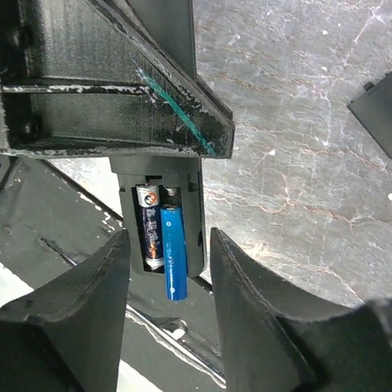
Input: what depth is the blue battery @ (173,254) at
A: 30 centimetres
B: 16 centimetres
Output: B
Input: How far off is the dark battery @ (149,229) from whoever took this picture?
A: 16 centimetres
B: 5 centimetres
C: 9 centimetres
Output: A
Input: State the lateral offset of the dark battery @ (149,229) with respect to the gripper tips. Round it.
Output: left: 1 centimetre
